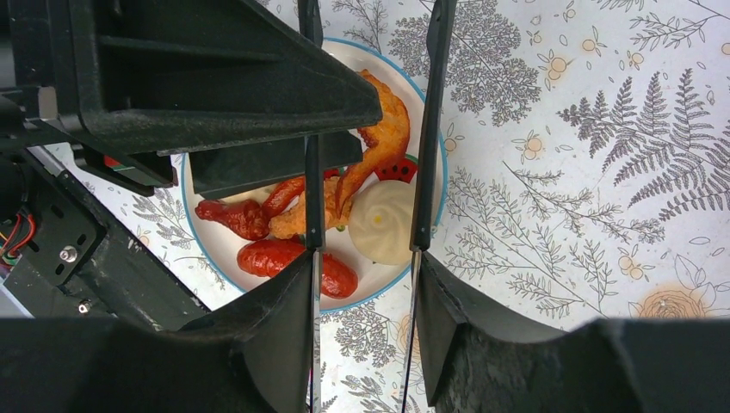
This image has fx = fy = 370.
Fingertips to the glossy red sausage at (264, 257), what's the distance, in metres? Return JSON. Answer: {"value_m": 0.143}
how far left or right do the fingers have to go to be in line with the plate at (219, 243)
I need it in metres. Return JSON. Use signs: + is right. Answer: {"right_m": -0.116}
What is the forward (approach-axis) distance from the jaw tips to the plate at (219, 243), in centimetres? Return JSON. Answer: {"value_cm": 8.5}
